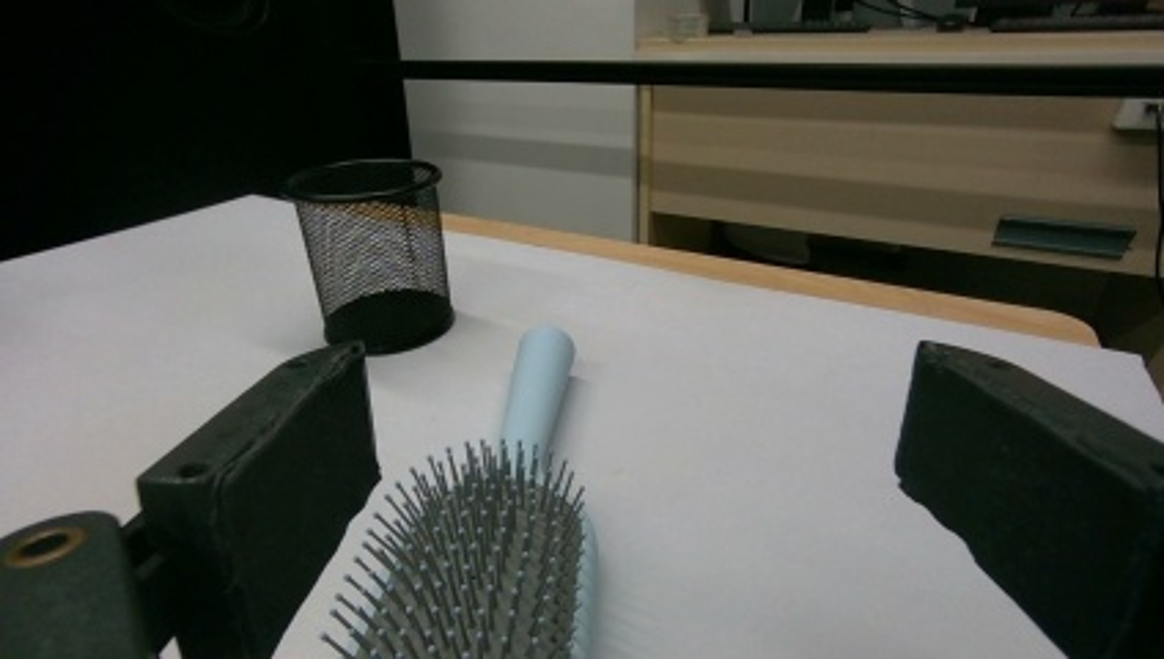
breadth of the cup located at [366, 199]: 7.4cm
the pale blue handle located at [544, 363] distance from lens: 30.3cm
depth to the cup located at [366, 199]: 31.4cm
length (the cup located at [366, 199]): 12.5cm
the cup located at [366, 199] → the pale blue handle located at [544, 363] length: 12.9cm
